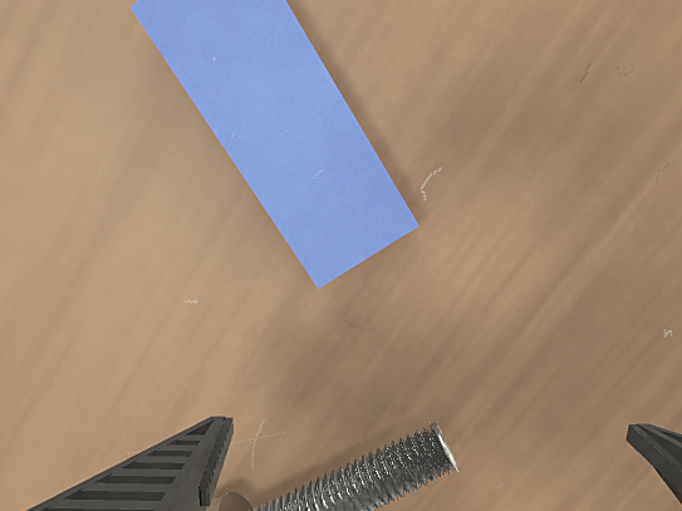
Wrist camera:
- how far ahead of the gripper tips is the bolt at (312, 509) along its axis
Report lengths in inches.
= 0.9
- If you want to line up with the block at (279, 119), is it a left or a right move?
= left
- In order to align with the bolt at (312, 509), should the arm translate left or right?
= left
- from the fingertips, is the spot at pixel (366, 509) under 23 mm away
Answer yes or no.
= no
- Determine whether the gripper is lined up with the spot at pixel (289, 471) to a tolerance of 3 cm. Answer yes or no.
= no
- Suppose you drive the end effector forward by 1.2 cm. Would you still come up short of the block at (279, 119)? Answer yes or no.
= yes
